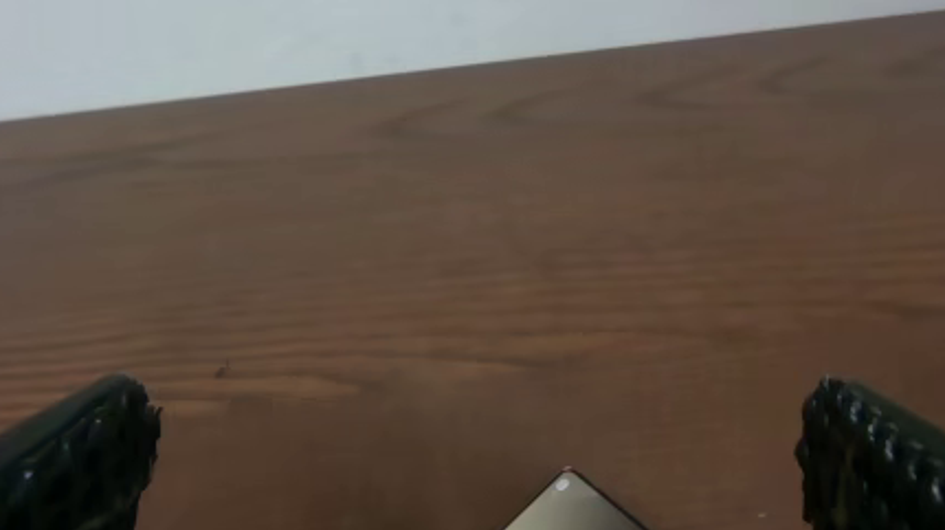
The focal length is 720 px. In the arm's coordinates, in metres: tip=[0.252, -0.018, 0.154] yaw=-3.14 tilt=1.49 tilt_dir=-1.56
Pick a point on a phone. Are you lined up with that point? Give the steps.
Phone: at (572, 526)
Going straight down, the gripper lands: below the image
Error right in the image ≈ 0.018 m
Error up in the image ≈ 0.082 m
Image right, in the arm's axes = (cos(yaw), sin(yaw)) = (cos(-3.14), sin(-3.14)) = (-1.000, -0.002)
Image up, in the arm's axes = (-sin(yaw), cos(yaw)) = (0.002, -1.000)
Move = error right · image right + error up · image up = 0.018 · (-1.000, -0.002) + 0.082 · (0.002, -1.000) = (-0.018, -0.082) m
New position = tip + move = (0.252, -0.018) + (-0.018, -0.082) = (0.234, -0.100) m
Distance to move = √((-0.018)² + (-0.082)²) = 0.084 m
Lined up (within 0.02 m)? 0.084 ≥ 0.02, so no
